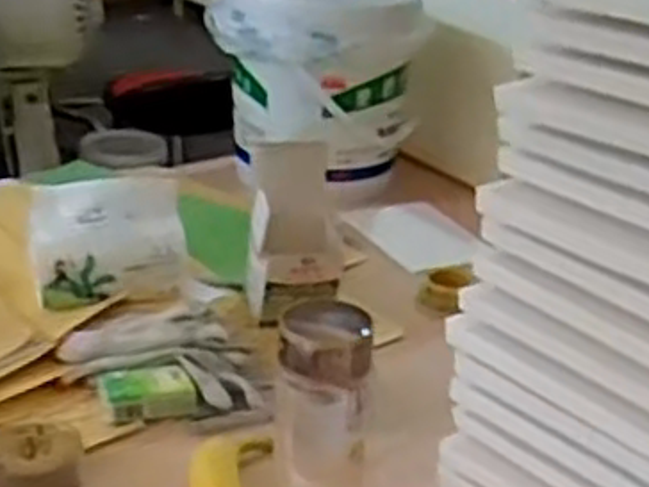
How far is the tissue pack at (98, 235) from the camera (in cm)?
106.1
